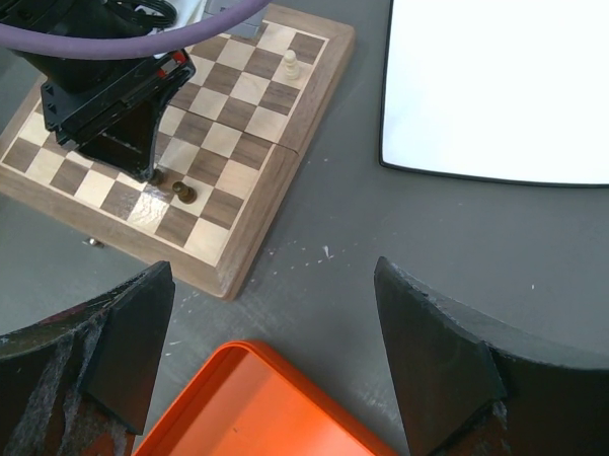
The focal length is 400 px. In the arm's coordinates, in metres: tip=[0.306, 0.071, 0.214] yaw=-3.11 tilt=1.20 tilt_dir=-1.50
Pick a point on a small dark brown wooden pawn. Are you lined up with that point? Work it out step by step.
Small dark brown wooden pawn: pixel (186, 195)
Going straight down, the gripper lands at: (301, 314)
Error right in the image ~ -0.096 m
Error up in the image ~ 0.099 m
Image right, in the arm's axes = (cos(yaw), sin(yaw)) = (cos(-3.11), sin(-3.11)) = (-1.000, -0.032)
Image up, in the arm's axes = (-sin(yaw), cos(yaw)) = (0.032, -1.000)
Move = error right * image right + error up * image up = -0.096 * (-1.000, -0.032) + 0.099 * (0.032, -1.000) = (0.099, -0.096) m
New position = tip + move = (0.306, 0.071) + (0.099, -0.096) = (0.405, -0.025) m
Distance to move = sqrt(0.099**2 + (-0.096)**2) = 0.138 m
Lined up (within 0.02 m)? 0.138 >= 0.02, so no
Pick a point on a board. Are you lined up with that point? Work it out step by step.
Board: pixel (238, 127)
Going straight down, the gripper lands at: (301, 314)
Error right in the image ~ -0.054 m
Error up in the image ~ 0.167 m
Image right, in the arm's axes = (cos(yaw), sin(yaw)) = (cos(-3.11), sin(-3.11)) = (-1.000, -0.032)
Image up, in the arm's axes = (-sin(yaw), cos(yaw)) = (0.032, -1.000)
Move = error right * image right + error up * image up = -0.054 * (-1.000, -0.032) + 0.167 * (0.032, -1.000) = (0.059, -0.165) m
New position = tip + move = (0.306, 0.071) + (0.059, -0.165) = (0.365, -0.094) m
Distance to move = sqrt(0.059**2 + (-0.165)**2) = 0.175 m
Lined up (within 0.02 m)? 0.175 >= 0.02, so no
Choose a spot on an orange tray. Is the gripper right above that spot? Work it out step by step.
Orange tray: pixel (247, 404)
Going straight down, the gripper lands at: (301, 314)
Error right in the image ~ -0.044 m
Error up in the image ~ -0.072 m
Image right, in the arm's axes = (cos(yaw), sin(yaw)) = (cos(-3.11), sin(-3.11)) = (-1.000, -0.032)
Image up, in the arm's axes = (-sin(yaw), cos(yaw)) = (0.032, -1.000)
Move = error right * image right + error up * image up = -0.044 * (-1.000, -0.032) + (-0.072) * (0.032, -1.000) = (0.042, 0.073) m
New position = tip + move = (0.306, 0.071) + (0.042, 0.073) = (0.348, 0.144) m
Distance to move = sqrt(0.042**2 + 0.073**2) = 0.084 m
Lined up (within 0.02 m)? 0.084 >= 0.02, so no
